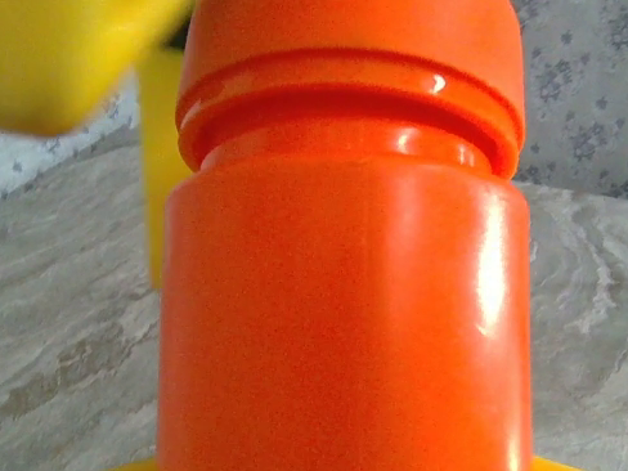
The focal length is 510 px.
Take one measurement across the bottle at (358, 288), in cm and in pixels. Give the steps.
Actual size ≈ 4.4 cm
Edge pixels: (164, 288), (528, 288)
Apparent size = 528 - 164 = 364 px
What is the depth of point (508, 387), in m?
0.058
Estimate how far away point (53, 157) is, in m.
0.602
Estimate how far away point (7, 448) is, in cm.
30.3
